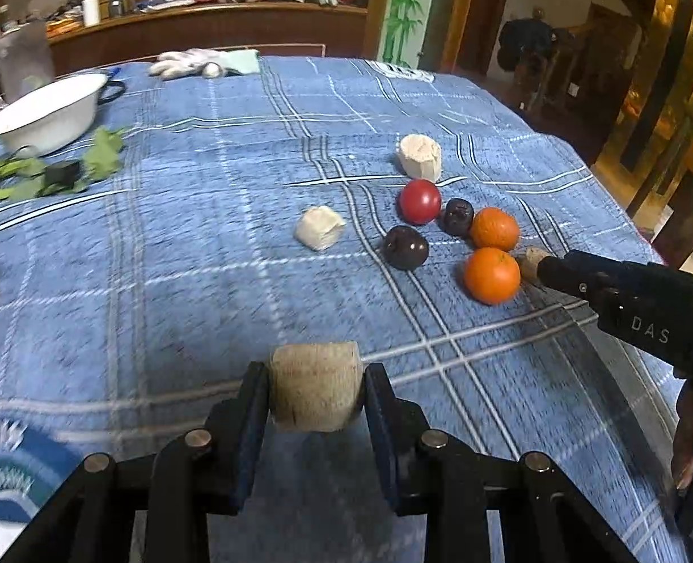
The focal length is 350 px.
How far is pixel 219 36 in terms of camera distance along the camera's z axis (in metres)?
0.63

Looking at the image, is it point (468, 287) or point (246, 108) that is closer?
point (468, 287)

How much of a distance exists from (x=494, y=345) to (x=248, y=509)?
14.8cm

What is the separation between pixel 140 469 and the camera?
0.06 m

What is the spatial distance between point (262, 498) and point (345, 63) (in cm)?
57.3

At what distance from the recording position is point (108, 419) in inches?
4.61

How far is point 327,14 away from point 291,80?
46.7 centimetres

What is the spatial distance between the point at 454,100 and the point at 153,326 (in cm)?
47.8

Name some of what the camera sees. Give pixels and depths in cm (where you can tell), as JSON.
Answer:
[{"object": "red tomato", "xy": [419, 200], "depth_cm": 22.6}, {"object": "white bowl", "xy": [47, 111]}, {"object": "tan chunk", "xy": [315, 385], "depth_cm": 10.4}]

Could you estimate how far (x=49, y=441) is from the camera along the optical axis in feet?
0.32

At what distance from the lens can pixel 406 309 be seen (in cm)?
18.8

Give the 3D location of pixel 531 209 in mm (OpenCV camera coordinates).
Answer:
(157, -60, 262)

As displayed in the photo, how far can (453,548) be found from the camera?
4.3 cm

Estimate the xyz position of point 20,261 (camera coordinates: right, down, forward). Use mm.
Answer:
(-216, -14, 157)

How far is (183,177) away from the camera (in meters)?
0.23

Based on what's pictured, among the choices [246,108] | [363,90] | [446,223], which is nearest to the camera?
[446,223]

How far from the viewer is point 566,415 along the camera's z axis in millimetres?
155

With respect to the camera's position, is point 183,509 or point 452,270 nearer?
point 183,509
